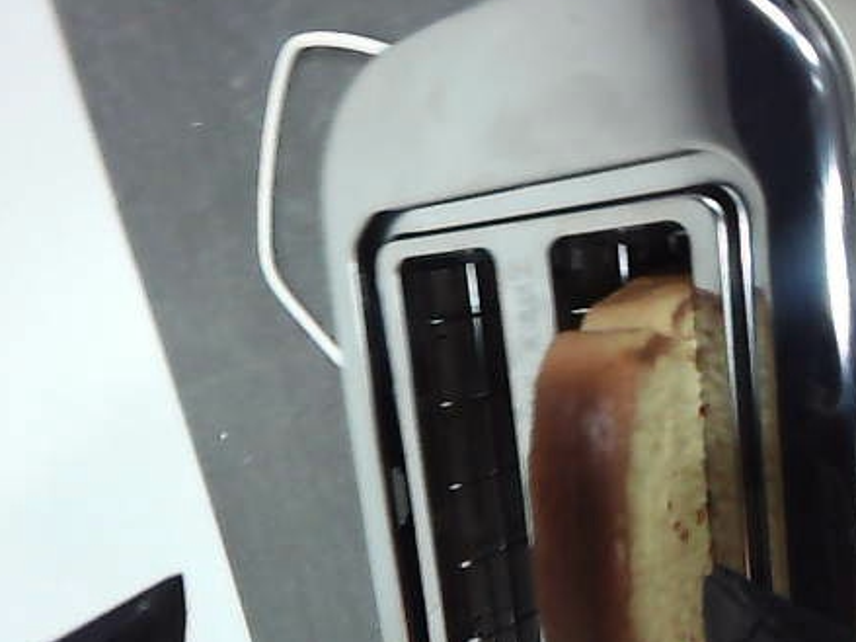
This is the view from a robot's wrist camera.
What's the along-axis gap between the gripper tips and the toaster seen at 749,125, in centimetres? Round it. ~6 centimetres.
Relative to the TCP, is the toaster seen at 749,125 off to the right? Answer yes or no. Yes.
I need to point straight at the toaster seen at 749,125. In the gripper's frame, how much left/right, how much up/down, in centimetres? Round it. 6 centimetres to the right / 6 centimetres up.
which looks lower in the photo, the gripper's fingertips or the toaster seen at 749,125 The gripper's fingertips.
